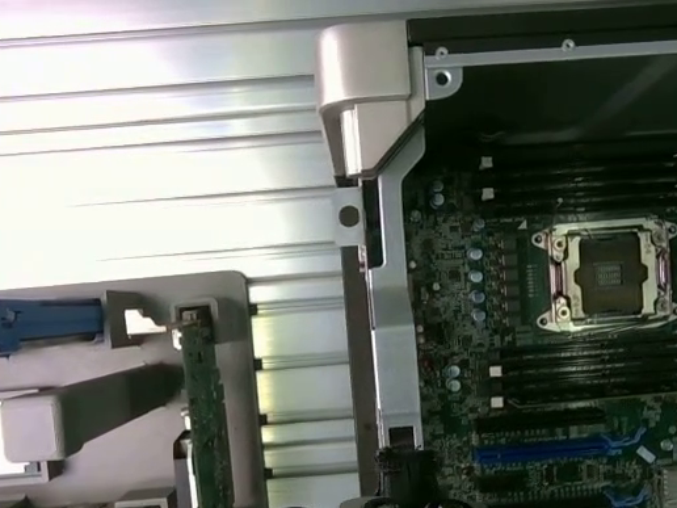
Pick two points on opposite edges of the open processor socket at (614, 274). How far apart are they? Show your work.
Real span ≈ 8.3 cm
Edges: (550, 278), (669, 271)
Span in pixels = sqrt((669 - 550)^2 + (278 - 271)^2) = 119 px
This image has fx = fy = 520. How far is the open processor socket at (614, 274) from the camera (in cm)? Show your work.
Depth = focal length * real span / span in pixels = 520 * 8.3 / 119 = 36.3 cm
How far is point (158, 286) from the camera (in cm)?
36.5
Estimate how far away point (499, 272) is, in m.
0.353
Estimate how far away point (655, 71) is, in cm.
23.1
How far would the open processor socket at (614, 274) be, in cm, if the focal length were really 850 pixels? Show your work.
Depth = focal length * real span / span in pixels = 850 * 8.3 / 119 = 59.3 cm
